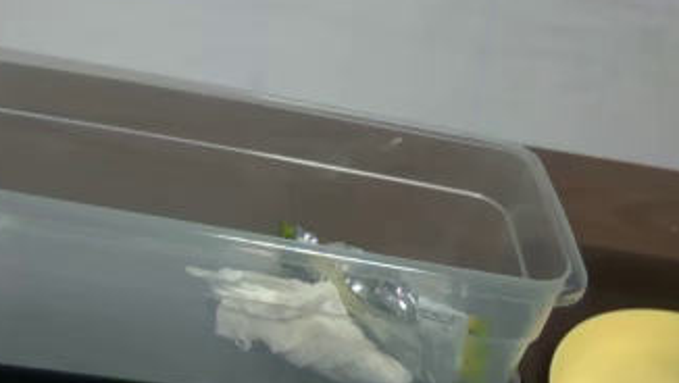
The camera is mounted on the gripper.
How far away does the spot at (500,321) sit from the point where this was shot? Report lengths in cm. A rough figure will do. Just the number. 26
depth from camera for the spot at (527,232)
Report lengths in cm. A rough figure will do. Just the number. 31
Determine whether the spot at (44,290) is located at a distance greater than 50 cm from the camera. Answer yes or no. no
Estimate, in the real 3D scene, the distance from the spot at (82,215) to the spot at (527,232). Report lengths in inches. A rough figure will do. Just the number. 8
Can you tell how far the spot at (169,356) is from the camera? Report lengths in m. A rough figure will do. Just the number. 0.29
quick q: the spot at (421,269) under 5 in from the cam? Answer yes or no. no
